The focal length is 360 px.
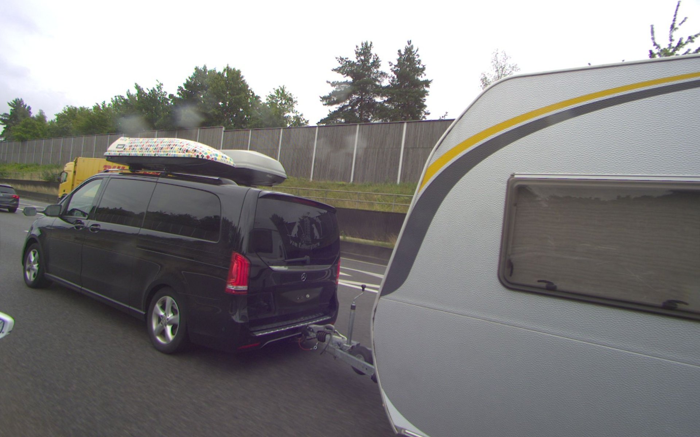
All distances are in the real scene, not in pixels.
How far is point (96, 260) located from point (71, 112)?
7496 centimetres

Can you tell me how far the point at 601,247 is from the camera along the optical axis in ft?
5.58

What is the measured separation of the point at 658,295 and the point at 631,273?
129mm

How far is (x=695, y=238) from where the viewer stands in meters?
1.55

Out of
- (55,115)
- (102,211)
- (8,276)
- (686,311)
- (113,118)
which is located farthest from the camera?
(55,115)

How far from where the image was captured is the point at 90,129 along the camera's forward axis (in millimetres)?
54462

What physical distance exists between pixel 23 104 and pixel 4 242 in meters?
96.1

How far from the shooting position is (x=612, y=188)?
1696 mm

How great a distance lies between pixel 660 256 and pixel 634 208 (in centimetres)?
23

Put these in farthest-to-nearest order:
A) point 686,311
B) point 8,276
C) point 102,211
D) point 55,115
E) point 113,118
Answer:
1. point 55,115
2. point 113,118
3. point 8,276
4. point 102,211
5. point 686,311

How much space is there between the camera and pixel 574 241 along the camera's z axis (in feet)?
5.77

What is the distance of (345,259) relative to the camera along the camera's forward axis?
9.19 ft

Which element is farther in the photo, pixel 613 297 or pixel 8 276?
pixel 8 276

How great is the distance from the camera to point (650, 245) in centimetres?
160

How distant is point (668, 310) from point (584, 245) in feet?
1.32

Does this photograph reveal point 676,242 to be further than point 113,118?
No

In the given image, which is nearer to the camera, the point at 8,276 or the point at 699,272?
the point at 699,272

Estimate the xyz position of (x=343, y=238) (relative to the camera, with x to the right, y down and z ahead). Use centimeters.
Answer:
(-6, 7, 279)

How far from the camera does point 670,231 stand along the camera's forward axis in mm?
1556

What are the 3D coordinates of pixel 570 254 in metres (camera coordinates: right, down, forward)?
(1.07, 0.12, 1.76)

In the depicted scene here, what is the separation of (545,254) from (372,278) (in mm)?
1605

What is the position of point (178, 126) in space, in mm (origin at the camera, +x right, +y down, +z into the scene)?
(-19400, -11021, 40255)

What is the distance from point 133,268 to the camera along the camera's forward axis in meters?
3.95
